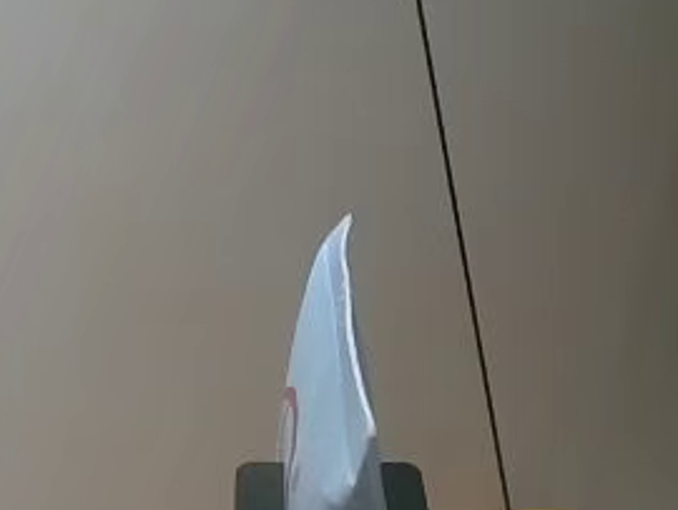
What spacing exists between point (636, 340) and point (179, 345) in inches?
15.96

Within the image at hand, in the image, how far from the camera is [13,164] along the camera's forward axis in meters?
0.41

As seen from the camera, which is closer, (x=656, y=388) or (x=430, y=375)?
(x=430, y=375)

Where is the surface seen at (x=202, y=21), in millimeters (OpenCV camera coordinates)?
(-65, -110, 472)

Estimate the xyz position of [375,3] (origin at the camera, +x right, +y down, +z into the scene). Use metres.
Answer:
(0.019, -0.137, 0.550)

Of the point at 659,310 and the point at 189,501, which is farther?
the point at 659,310

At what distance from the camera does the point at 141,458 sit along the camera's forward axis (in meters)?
0.45

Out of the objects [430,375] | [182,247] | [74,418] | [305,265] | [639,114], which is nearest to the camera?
[74,418]

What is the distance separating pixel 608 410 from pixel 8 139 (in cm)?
48.3

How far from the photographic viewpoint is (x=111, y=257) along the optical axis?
44.0cm

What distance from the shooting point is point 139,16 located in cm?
44.8

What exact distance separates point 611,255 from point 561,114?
114mm

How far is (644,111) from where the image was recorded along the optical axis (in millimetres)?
734

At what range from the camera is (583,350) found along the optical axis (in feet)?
2.28

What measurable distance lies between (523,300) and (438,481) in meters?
0.13

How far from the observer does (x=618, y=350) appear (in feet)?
2.37

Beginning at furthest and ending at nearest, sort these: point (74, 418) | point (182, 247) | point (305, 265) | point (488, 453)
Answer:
point (488, 453), point (305, 265), point (182, 247), point (74, 418)

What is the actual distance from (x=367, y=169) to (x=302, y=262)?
0.07 meters

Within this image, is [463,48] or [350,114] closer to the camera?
[350,114]

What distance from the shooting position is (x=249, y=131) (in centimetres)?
49.2

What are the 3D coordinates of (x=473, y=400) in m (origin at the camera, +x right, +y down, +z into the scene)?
(0.083, 0.091, 0.615)

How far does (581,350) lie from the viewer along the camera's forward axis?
0.69 meters

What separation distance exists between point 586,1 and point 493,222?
17.5 cm
